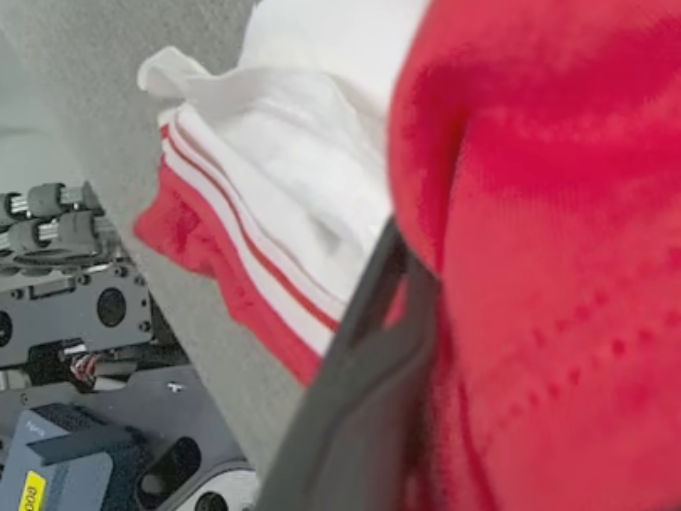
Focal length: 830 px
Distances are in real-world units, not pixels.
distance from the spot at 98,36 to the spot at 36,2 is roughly 4.0 centimeters
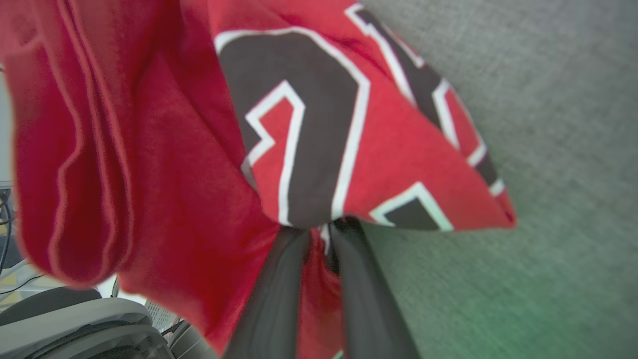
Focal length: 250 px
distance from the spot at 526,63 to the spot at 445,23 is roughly 2.2 centimeters
